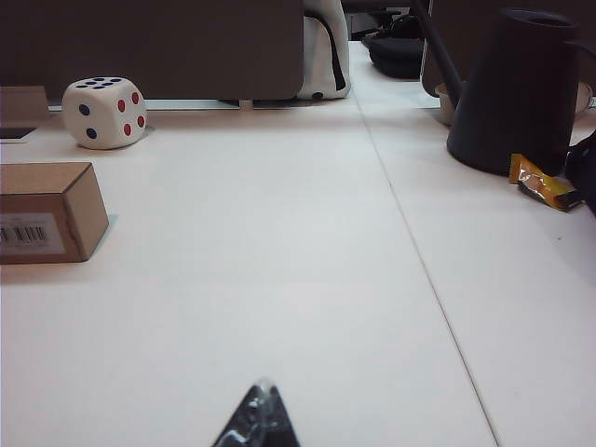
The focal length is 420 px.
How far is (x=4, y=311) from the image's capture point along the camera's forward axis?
0.32 meters

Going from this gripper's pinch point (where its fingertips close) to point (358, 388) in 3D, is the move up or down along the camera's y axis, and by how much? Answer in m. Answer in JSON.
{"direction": "down", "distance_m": 0.064}

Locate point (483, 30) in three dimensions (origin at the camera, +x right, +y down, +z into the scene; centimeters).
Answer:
(27.0, -28.7, 63.6)

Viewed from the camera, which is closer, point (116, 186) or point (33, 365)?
point (33, 365)

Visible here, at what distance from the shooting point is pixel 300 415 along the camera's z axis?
24.2 cm

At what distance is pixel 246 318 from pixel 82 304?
0.13m

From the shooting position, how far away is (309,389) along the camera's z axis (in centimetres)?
25.7

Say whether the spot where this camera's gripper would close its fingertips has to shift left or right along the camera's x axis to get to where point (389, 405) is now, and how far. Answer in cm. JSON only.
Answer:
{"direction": "right", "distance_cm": 5.9}

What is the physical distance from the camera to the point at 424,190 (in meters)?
0.48

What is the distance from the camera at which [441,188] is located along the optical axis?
48.2cm

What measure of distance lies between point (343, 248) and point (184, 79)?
0.47 meters

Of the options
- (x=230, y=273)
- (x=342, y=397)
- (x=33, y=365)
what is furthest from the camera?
(x=230, y=273)

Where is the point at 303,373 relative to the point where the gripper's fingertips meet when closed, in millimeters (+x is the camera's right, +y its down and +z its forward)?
(9, 58, 171)

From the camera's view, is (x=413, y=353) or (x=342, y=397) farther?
(x=413, y=353)

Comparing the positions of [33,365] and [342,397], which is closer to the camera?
[342,397]

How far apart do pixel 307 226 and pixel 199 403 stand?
20.4 centimetres

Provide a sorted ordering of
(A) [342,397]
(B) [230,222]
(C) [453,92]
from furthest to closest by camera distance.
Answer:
1. (C) [453,92]
2. (B) [230,222]
3. (A) [342,397]

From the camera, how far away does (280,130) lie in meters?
0.65

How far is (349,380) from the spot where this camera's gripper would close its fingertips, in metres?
0.18

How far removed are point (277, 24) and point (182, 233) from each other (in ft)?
1.35

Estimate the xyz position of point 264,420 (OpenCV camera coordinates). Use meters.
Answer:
(-0.009, 0.044, 0.093)

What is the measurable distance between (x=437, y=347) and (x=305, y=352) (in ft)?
0.29

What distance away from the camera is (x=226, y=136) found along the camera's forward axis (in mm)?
628

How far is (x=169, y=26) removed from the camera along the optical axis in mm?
656

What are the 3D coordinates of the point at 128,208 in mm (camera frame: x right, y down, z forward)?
(-184, -15, 447)

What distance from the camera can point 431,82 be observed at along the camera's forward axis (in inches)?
27.51

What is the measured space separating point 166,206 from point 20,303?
16.4 centimetres
